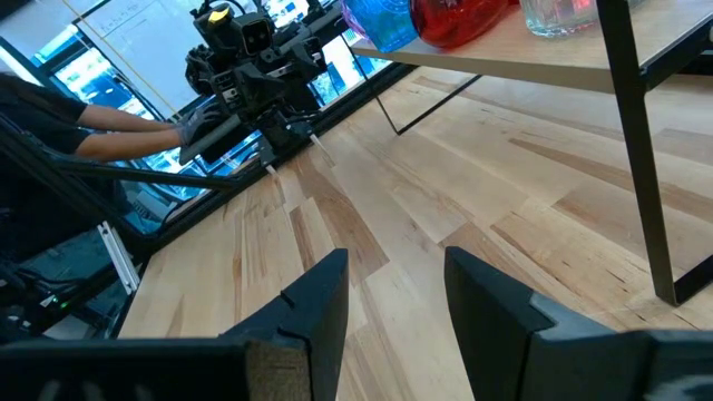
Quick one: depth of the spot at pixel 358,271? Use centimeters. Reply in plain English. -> Around 36.5 centimetres.
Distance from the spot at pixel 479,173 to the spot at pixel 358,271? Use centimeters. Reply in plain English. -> roughly 16.3 centimetres
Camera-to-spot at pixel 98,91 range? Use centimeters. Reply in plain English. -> It's roughly 285.1 centimetres from the lens.
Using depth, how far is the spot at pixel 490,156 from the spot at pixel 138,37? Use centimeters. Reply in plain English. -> Somewhere around 315.9 centimetres.
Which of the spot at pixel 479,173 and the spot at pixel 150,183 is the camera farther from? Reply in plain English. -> The spot at pixel 150,183, it's more distant.
